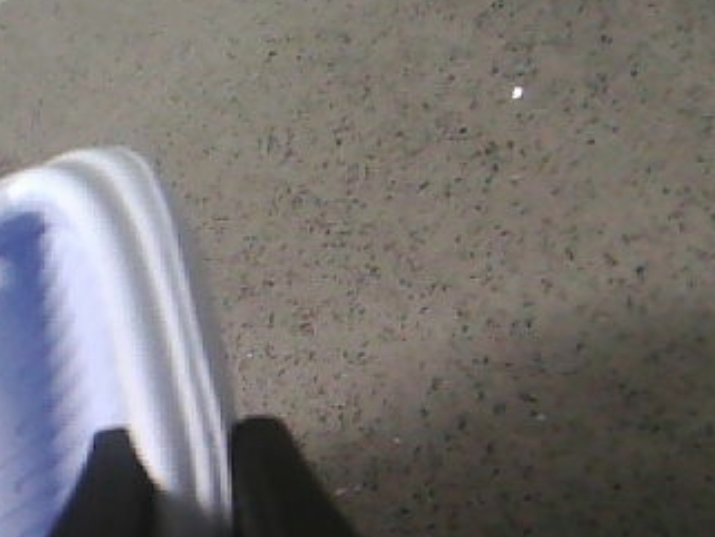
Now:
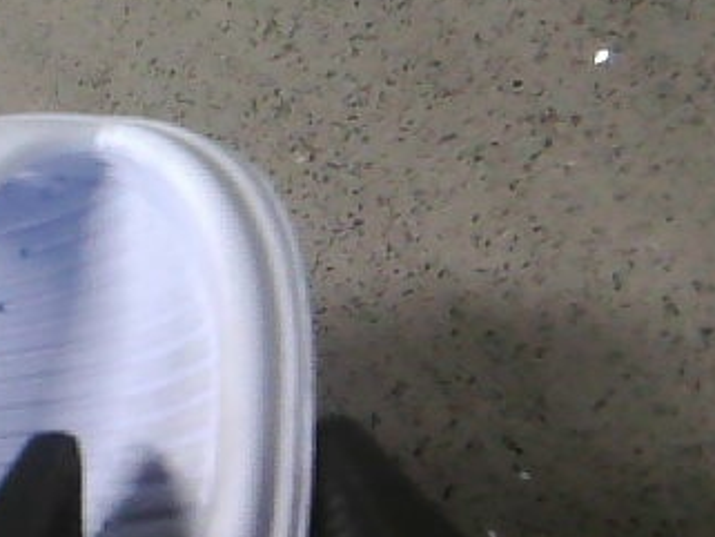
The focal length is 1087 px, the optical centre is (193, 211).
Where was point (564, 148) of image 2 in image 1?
[507, 167]
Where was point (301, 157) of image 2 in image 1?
[319, 233]
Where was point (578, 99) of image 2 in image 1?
[507, 129]
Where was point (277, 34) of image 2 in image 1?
[277, 146]
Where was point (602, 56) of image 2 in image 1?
[517, 92]
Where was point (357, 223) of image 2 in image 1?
[373, 270]
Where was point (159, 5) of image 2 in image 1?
[182, 151]
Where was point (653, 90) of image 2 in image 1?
[560, 106]
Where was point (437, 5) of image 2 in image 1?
[391, 89]
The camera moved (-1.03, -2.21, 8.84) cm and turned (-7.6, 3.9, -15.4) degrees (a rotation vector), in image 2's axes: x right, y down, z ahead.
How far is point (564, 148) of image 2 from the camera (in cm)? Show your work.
In image 1: (507, 167)
Lens distortion: small
Without the rotation = (507, 167) rotated by (7.6, -3.9, 15.4) degrees = (451, 100)
Disparity in x = 451 − 564 = -113 px
Pixels from centre = 451 − 193 = 258 px
Depth = (focal length × move right − pixels from centre × move ahead) / disparity = (1087 × (-1.03) − 258 × 8.84) / (-113) = (-1119.61 − 2280.72) / (-113) = -3400.33 / (-113) = 30.1 cm
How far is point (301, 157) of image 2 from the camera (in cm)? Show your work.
In image 1: (319, 233)
Lens distortion: small
Without the rotation = (319, 233) rotated by (7.6, -3.9, 15.4) degrees = (255, 113)
Disparity in x = 255 − 301 = -46 px
Pixels from centre = 255 − 193 = 62 px
Depth = (focal length × move right − pixels from centre × move ahead) / disparity = (1087 × (-1.03) − 62 × 8.84) / (-46) = (-1119.61 − 548.08) / (-46) = -1667.69 / (-46) = 36.3 cm
